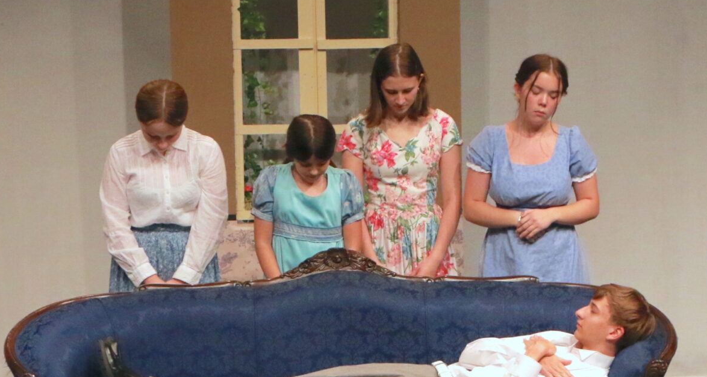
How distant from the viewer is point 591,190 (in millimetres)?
4695

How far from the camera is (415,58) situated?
4720 millimetres

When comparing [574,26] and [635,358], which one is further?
[574,26]

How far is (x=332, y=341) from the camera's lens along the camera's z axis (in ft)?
15.1

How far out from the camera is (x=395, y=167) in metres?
4.75

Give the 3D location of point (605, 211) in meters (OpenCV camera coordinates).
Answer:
(1.35, 0.12, 6.95)

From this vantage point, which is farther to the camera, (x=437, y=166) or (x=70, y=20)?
(x=70, y=20)

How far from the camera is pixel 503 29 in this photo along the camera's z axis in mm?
6838

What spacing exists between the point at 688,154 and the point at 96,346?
3831 millimetres

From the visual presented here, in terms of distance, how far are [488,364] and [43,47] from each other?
3.49 metres

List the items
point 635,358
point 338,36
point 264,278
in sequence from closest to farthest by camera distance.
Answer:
point 635,358, point 264,278, point 338,36

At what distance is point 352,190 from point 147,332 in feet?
2.96

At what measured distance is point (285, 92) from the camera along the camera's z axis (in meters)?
6.40

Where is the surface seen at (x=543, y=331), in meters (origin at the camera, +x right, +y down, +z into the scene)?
(0.67, 0.50, 4.55)

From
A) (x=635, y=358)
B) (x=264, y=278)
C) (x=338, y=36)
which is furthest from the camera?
(x=338, y=36)

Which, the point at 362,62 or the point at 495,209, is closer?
the point at 495,209

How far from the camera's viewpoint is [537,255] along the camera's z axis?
4.73 m

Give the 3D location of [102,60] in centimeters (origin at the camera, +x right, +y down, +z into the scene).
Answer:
(-130, -66, 673)

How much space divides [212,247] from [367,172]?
0.65 metres

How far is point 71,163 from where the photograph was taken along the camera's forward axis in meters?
6.75

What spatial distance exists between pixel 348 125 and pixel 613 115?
251cm

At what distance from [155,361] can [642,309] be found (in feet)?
5.53

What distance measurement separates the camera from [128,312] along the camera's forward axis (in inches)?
179
